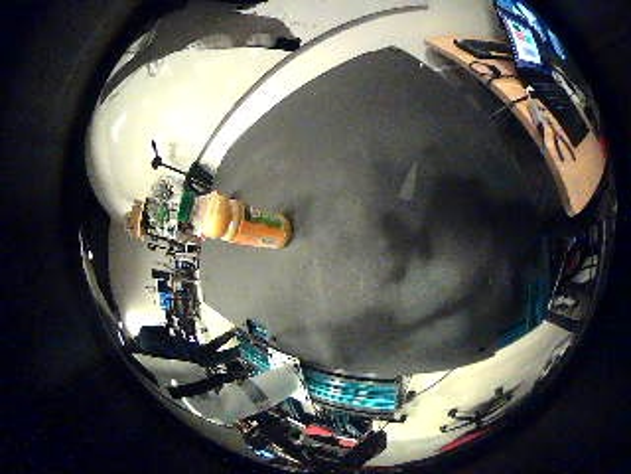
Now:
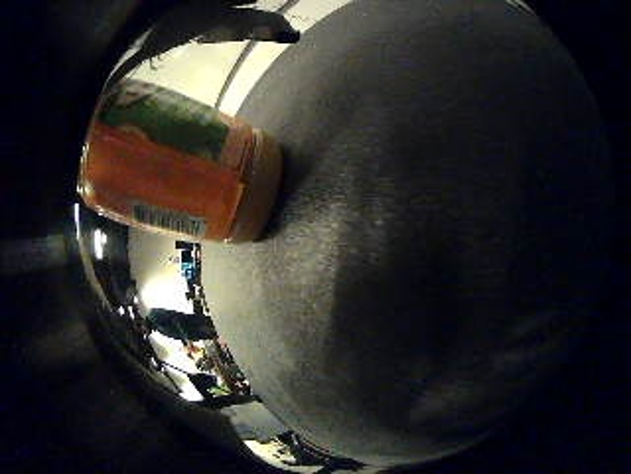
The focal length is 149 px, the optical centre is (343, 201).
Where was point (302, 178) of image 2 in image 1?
[298, 230]
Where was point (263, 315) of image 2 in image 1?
[287, 270]
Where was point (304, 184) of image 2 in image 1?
[298, 232]
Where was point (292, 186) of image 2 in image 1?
[295, 232]
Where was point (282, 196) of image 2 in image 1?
[292, 234]
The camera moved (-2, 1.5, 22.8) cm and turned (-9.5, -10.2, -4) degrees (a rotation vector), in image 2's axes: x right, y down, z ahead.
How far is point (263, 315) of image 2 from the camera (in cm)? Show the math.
Same point in image 1: (287, 270)
Lens distortion: too large to triangulate
Depth by eye ≈ 6.6 cm
